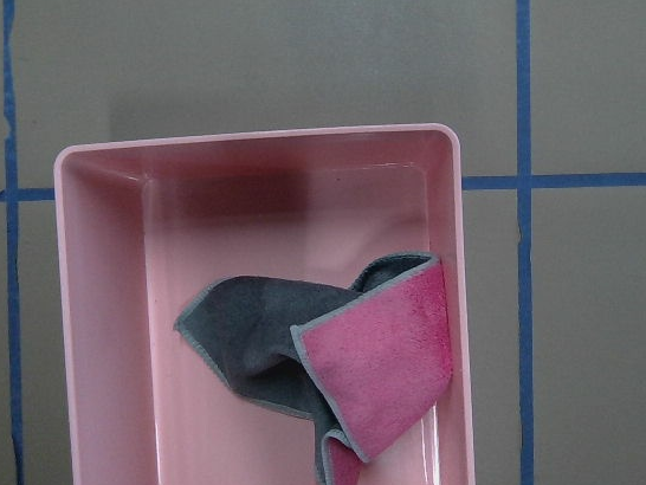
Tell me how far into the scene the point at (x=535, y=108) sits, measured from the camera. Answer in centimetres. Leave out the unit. 41.0
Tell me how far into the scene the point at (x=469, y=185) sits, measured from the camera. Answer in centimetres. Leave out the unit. 41.5
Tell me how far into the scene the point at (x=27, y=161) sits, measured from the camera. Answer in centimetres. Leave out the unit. 44.6
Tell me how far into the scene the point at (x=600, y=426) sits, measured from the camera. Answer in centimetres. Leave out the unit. 40.9
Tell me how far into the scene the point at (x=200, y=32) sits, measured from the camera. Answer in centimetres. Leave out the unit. 43.2
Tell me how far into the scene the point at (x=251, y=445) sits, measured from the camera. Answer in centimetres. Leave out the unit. 43.1
